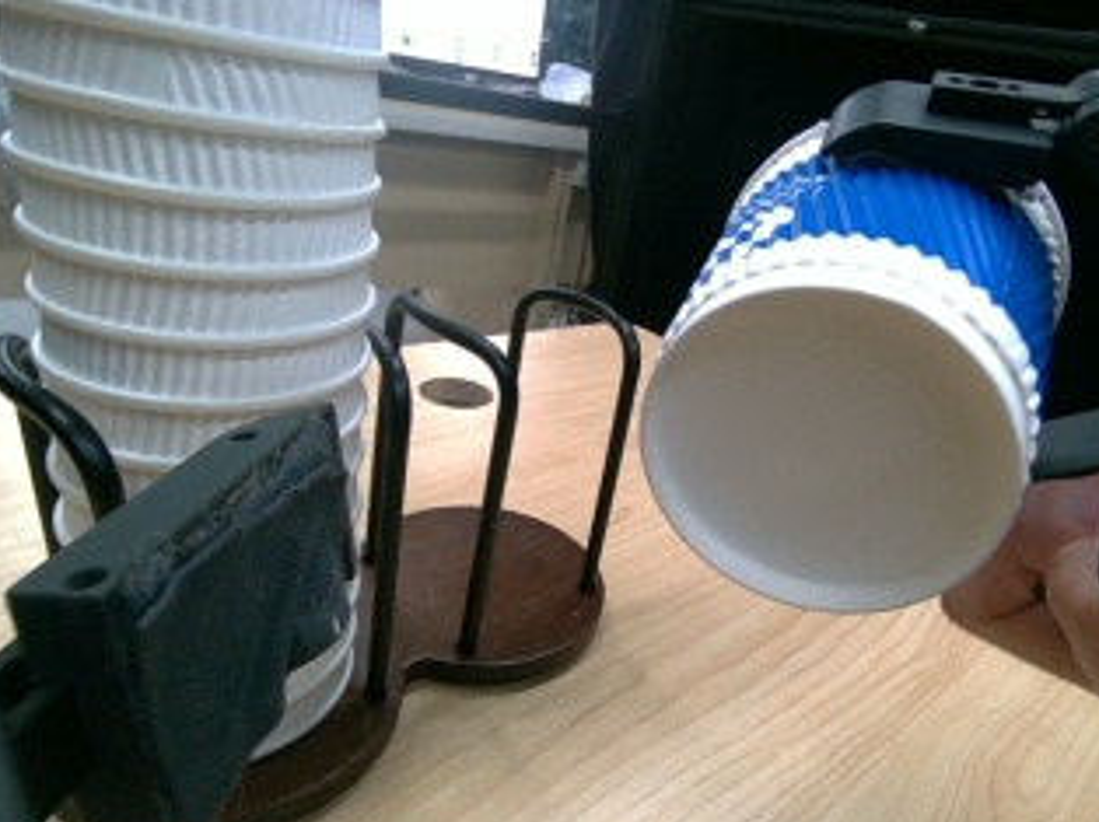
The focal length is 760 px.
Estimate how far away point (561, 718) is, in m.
0.276
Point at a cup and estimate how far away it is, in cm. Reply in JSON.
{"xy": [841, 404], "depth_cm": 10.3}
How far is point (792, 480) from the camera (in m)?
0.110
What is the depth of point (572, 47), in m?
2.069
